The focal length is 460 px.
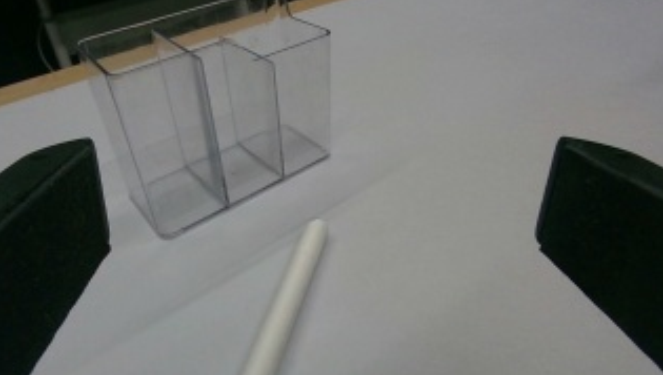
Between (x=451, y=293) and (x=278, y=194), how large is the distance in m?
0.12

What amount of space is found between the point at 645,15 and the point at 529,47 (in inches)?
6.04

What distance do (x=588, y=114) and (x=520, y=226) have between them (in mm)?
146

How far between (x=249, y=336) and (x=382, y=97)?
0.24m

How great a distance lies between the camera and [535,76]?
1.325ft

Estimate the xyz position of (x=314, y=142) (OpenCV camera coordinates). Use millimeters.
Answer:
(-12, -29, 297)

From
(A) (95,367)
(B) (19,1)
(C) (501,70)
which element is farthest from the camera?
(B) (19,1)

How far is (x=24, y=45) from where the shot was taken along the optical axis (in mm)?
1582

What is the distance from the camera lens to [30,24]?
1.56m

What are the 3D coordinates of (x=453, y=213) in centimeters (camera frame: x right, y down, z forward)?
(6.9, 1.5, 27.1)

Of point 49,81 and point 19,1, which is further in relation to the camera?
point 19,1

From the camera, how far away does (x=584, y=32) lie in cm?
47.5

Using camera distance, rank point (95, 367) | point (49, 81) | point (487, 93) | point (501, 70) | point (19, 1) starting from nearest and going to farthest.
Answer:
point (95, 367)
point (487, 93)
point (501, 70)
point (49, 81)
point (19, 1)

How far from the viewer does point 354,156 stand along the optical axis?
31.9cm

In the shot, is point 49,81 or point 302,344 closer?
point 302,344

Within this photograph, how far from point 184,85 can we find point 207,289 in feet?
0.34

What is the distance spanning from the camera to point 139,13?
1646mm

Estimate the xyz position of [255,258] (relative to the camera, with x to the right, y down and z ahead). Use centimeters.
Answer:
(-4.1, 3.8, 24.6)

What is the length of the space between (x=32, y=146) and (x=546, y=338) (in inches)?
14.51

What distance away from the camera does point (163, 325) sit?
213 millimetres

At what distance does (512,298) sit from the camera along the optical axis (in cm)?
22.5

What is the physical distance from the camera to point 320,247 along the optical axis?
242 mm
